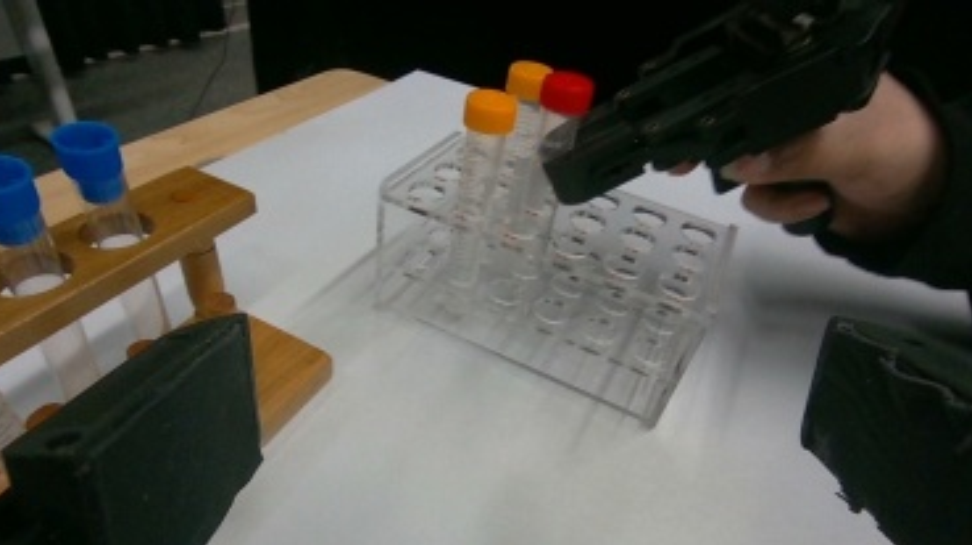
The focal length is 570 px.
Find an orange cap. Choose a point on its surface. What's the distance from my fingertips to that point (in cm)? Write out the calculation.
Where the fingertips would meet: at (528, 349), depth ≈ 11.2 cm
Orange cap: at (491, 103), depth ≈ 22.3 cm
Forward = object depth − fingertip depth = 22.3 − 11.2 = 11.1 cm
Right of the fingertips ≈ -0.4 cm
Down from the fingertips ≈ -8.9 cm
Total distance = √(forward² + right² + down²) = √(11.1² + (-0.4)² + (-8.9)²) = 14.2 cm
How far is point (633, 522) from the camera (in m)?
0.229
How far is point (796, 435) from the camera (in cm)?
27.5
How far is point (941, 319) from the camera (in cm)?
36.9
